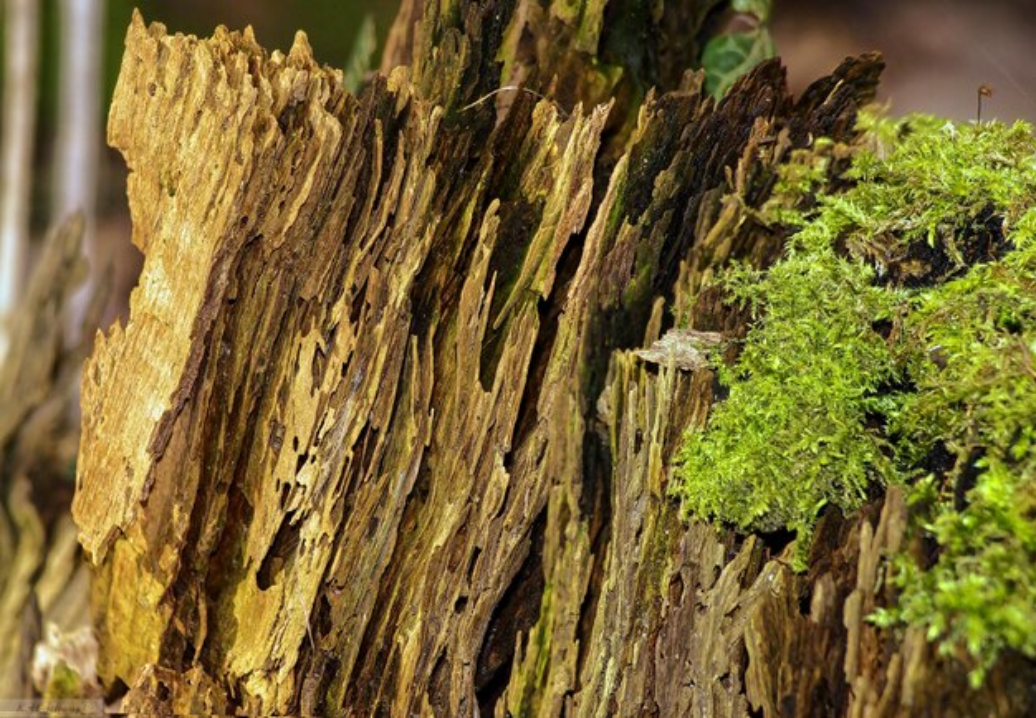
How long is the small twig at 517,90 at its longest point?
30 mm.

